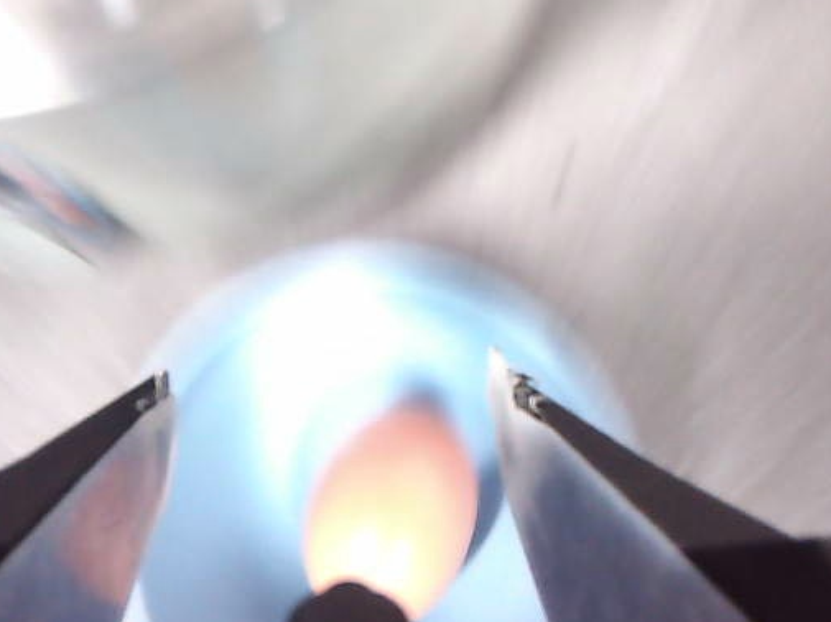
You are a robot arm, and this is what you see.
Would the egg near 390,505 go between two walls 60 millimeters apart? yep
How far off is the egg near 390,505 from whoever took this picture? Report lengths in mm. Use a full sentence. From the lens, the egg near 390,505 is about 177 millimeters away.
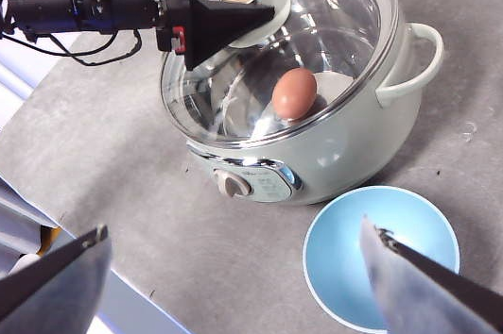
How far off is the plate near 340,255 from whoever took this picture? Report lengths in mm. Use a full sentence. From the lens, the plate near 340,255 is about 381 millimeters away.
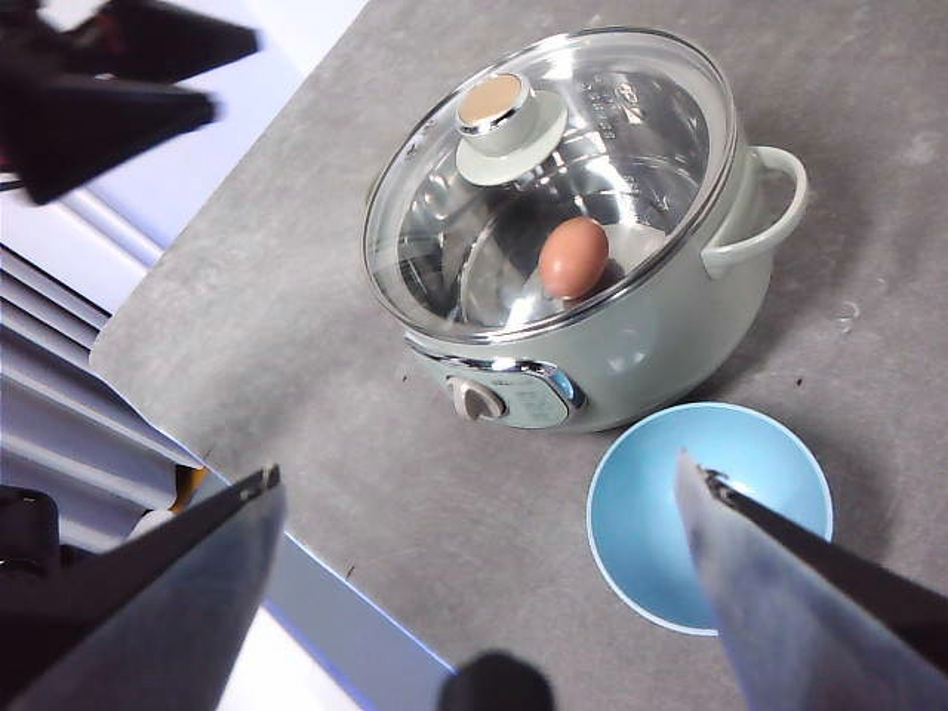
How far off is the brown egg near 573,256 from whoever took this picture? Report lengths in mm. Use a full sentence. From the lens, the brown egg near 573,256 is about 417 millimeters away.
